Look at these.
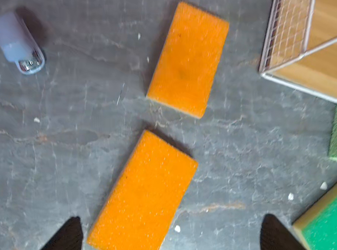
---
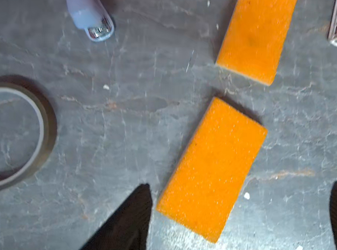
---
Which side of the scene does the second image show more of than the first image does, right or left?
Left.
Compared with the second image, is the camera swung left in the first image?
No.
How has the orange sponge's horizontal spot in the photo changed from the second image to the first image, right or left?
Left.
